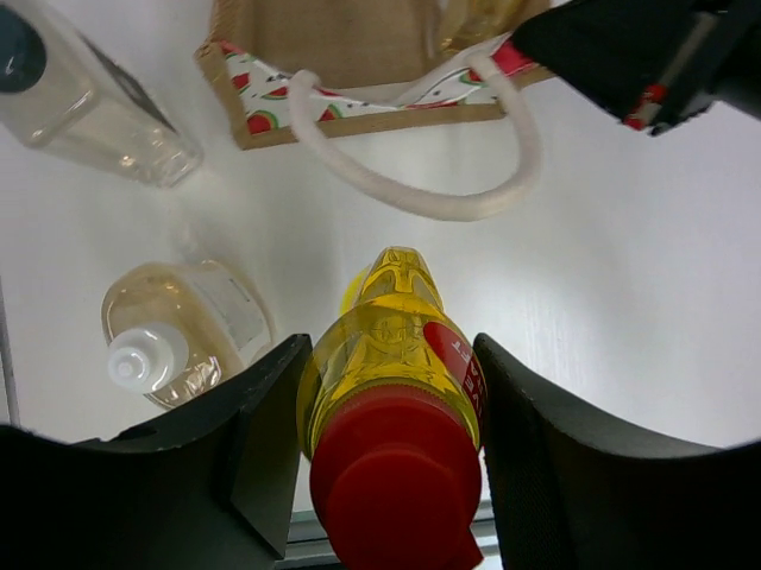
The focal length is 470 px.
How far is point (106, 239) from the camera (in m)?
0.37
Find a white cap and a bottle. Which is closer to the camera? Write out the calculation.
White cap: at (149, 353), depth ≈ 20.1 cm
Bottle: at (392, 391), depth ≈ 8.7 cm
Comparison: 8.7 < 20.1
Answer: bottle
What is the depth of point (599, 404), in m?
0.41
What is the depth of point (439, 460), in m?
0.07
